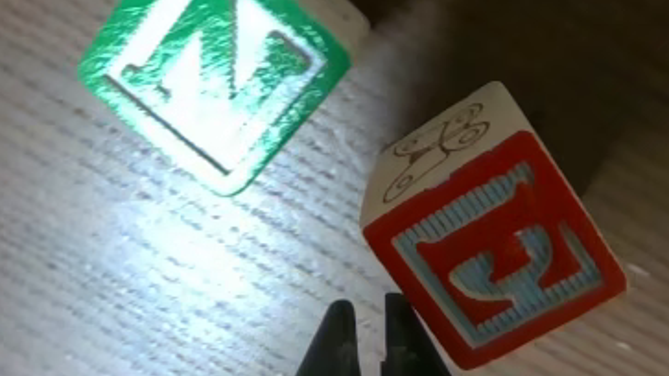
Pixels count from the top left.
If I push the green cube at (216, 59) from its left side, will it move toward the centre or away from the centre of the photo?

toward the centre

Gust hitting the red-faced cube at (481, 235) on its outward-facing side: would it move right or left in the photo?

left

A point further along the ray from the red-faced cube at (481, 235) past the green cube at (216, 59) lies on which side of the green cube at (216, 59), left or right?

left

